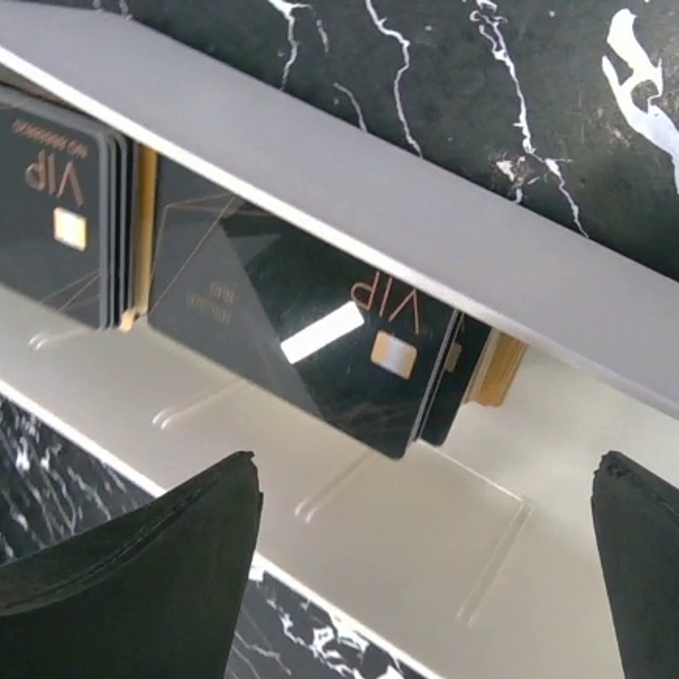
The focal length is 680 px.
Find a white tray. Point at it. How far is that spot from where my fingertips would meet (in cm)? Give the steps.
Where the fingertips would meet: at (424, 468), depth ≈ 14.9 cm
White tray: at (434, 542), depth ≈ 20.9 cm
Forward = object depth - fingertip depth = 20.9 - 14.9 = 6.0 cm
Right of the fingertips ≈ 0.2 cm
Down from the fingertips ≈ 3.1 cm
Straight-line distance = √(forward² + right² + down²) = √(6.0² + 0.2² + 3.1²) = 6.8 cm
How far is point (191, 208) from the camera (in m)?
0.17
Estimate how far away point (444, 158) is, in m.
0.20
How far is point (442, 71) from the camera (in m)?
0.20
